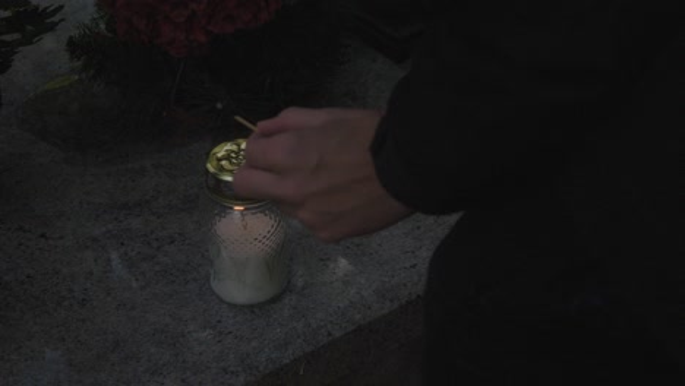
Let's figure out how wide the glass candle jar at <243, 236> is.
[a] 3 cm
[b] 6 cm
[b] 6 cm
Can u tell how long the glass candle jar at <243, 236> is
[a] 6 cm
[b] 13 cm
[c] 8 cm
[b] 13 cm
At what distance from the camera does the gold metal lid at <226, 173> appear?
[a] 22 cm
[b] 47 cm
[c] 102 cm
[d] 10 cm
[c] 102 cm
